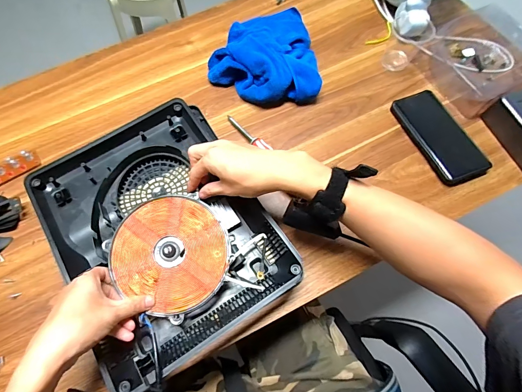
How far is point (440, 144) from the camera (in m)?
0.516
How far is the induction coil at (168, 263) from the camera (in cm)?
42.2
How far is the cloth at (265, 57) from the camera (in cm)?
58.5
